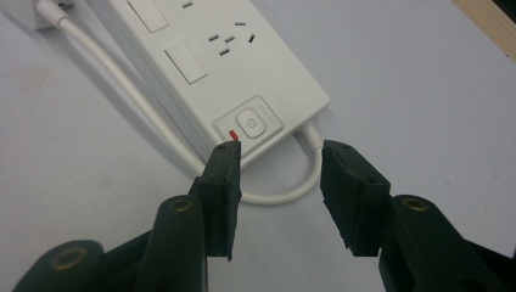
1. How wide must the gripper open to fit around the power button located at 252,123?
Close to 1.3 cm.
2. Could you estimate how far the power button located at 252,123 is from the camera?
About 16.5 cm.
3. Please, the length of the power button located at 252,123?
1.9 cm.
